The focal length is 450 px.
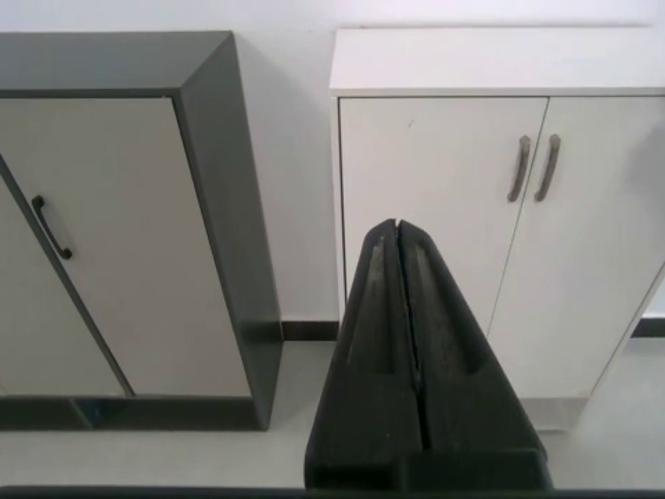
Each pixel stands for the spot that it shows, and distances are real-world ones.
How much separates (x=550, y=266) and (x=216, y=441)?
84.1cm

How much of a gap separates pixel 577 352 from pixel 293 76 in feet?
2.500

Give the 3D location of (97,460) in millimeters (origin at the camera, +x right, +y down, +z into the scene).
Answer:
(-539, 487, 1087)

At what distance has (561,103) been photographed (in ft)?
1.873

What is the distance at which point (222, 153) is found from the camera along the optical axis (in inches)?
29.90

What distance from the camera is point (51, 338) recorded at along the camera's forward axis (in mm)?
916

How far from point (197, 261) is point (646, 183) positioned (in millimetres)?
685

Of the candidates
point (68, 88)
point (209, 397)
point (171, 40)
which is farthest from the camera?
point (209, 397)

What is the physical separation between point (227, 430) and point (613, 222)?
36.69 inches

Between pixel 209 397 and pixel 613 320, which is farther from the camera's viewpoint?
pixel 209 397

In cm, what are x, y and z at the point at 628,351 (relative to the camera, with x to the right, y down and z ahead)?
(80.8, 27.9, 121.5)

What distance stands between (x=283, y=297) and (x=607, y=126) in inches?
33.78

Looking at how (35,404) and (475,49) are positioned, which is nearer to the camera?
(475,49)

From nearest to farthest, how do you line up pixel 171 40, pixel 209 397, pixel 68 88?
pixel 68 88 < pixel 171 40 < pixel 209 397

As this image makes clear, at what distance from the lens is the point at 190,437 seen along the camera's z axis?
111.0cm

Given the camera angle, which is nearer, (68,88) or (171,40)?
(68,88)

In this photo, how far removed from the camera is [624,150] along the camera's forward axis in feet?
1.980

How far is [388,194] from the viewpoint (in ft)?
2.204

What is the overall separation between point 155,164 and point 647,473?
1201 millimetres

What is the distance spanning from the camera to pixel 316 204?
104.3 centimetres

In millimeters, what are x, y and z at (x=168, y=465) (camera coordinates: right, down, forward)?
(-373, 491, 1068)

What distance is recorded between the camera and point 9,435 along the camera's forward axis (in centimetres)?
114.7

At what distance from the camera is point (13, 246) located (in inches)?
30.28
